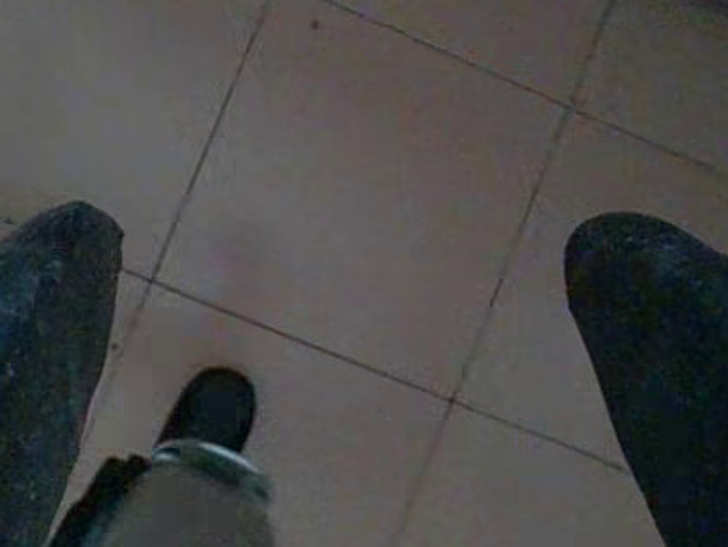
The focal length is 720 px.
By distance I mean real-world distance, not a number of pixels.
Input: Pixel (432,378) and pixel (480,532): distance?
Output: 15.2 cm.
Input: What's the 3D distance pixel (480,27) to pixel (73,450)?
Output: 64.5 cm.
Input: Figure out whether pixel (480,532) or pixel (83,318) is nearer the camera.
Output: Pixel (83,318).
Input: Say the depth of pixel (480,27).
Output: 65.8 cm.
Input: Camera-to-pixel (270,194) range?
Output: 63.7 cm.
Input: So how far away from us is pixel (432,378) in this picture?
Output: 67.7 cm.
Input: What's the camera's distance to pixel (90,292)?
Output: 8.3 cm.
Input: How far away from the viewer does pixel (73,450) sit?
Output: 8.2 cm.
